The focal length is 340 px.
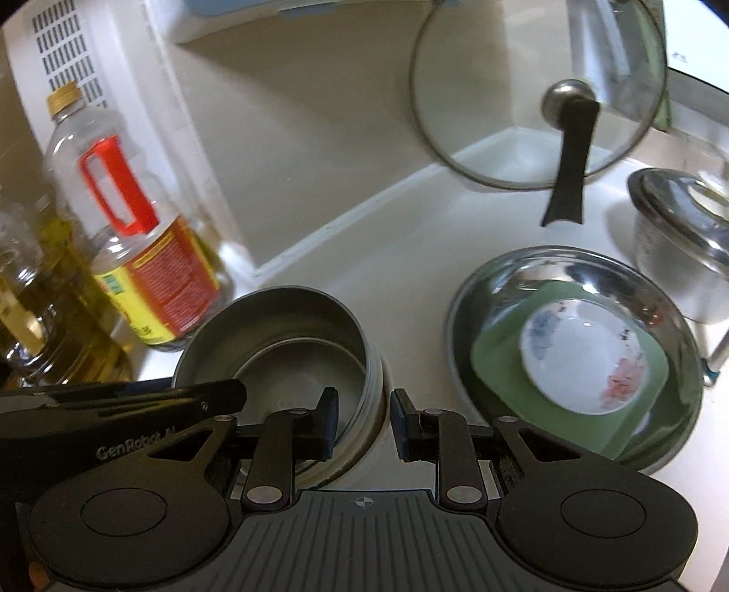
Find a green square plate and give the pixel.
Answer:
[501,360]

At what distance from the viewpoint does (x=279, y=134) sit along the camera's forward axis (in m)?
0.241

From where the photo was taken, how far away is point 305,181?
0.279 meters

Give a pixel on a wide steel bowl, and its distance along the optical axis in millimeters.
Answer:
(570, 269), 254 millimeters

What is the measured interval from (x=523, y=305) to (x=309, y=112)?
0.779ft

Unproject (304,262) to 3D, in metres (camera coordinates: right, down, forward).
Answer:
(-0.050, -0.041, 0.303)

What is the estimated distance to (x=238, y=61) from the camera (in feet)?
0.614

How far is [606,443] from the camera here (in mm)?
163

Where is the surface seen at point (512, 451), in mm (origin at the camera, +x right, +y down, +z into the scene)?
(35, 33, 68)

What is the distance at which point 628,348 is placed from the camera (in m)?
0.197

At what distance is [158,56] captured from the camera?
16.0cm

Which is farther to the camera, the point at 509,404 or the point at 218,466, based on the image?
the point at 509,404

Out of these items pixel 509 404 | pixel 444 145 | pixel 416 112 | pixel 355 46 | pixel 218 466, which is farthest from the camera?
pixel 444 145

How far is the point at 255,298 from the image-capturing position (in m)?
0.167

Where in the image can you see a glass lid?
[538, 91]

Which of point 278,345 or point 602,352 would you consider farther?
point 602,352

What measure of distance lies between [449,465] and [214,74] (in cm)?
26.2

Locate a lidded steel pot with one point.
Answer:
(679,237)

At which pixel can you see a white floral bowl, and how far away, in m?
(583, 355), 0.214 m

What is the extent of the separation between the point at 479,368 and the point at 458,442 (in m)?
0.161

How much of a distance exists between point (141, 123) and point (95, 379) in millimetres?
304

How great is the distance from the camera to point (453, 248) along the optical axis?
13.72 inches

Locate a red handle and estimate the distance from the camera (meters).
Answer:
[137,201], 0.229 meters
